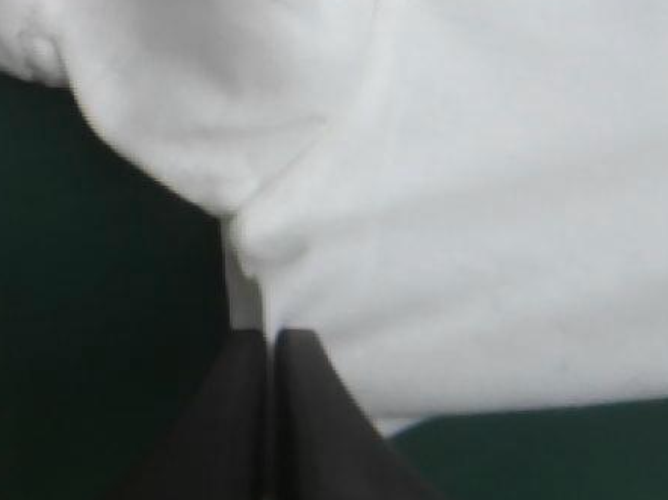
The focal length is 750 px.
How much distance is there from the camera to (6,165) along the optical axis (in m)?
0.141

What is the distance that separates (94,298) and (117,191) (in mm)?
22

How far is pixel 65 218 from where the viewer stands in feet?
0.477

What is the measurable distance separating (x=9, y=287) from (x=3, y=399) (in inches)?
0.90

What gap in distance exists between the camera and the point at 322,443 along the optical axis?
0.281 feet

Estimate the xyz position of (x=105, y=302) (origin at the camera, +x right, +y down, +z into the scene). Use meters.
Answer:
(-0.047, 0.011, 0.150)

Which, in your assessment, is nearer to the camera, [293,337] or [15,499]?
[293,337]

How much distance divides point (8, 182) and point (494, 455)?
0.402 ft

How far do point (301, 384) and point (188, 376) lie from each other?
66 millimetres

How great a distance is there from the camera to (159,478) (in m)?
0.077

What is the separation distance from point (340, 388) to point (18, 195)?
0.081m

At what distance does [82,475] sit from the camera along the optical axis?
0.512 feet

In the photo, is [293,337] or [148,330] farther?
[148,330]

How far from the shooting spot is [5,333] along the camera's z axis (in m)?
0.147

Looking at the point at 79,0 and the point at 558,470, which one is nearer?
the point at 79,0

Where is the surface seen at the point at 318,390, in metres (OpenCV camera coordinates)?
(-0.002, 0.018, 0.097)

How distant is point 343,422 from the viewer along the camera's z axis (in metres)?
0.090

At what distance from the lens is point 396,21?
0.143m

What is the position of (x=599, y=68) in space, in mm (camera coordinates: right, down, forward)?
(54, -38, 157)

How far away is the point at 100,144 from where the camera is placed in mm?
144
